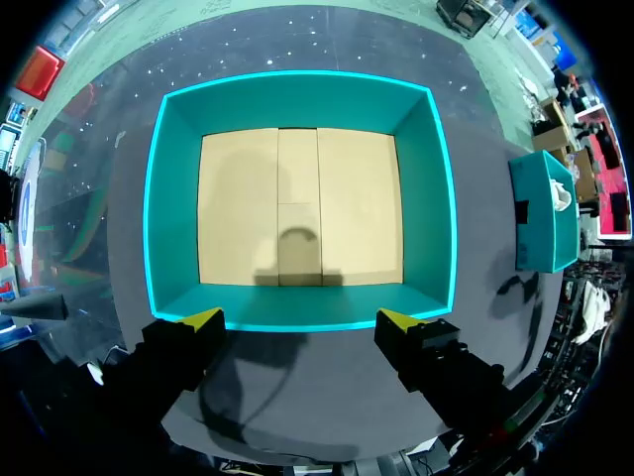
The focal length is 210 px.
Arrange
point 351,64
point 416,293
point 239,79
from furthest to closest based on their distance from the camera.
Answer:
point 351,64 → point 416,293 → point 239,79

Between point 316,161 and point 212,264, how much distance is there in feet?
0.813

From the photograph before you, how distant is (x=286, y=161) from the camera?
33.1 cm

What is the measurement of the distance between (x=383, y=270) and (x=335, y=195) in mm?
150

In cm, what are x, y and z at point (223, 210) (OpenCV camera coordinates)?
(-14.4, -4.4, 33.0)

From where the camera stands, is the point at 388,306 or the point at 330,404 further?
the point at 330,404

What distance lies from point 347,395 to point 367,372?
72mm

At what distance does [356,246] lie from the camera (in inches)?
13.31

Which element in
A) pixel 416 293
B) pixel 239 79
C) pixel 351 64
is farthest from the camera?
pixel 351 64

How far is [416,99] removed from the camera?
8.82 inches

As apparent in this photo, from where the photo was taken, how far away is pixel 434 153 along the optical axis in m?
0.225

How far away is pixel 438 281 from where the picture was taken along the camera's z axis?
0.765 ft

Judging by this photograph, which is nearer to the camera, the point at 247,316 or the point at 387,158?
the point at 247,316

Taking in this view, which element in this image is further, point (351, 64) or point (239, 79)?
point (351, 64)

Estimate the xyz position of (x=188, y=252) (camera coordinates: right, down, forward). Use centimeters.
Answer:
(-19.5, 2.5, 29.9)

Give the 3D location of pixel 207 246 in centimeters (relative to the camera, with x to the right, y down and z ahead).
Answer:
(-17.5, 1.6, 33.1)

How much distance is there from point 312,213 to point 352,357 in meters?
0.276

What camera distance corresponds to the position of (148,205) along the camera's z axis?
195 mm

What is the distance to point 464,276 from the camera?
1.150 feet

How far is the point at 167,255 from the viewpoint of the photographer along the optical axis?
238 millimetres

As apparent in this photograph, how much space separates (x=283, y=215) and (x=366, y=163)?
166 millimetres

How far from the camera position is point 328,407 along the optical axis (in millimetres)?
346

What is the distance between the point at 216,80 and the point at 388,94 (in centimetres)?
23.2
